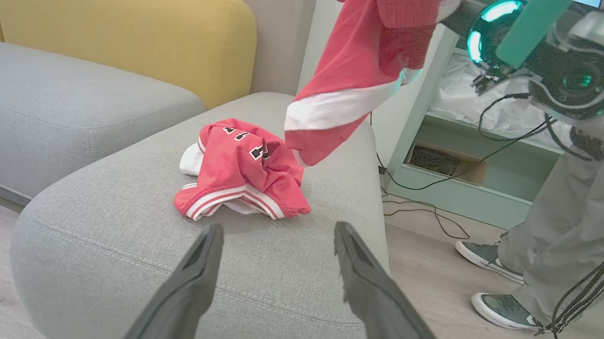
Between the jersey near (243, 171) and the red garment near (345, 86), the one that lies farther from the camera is the jersey.
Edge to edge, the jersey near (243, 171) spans 0.13 m.
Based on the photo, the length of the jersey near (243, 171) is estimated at 0.19 m.
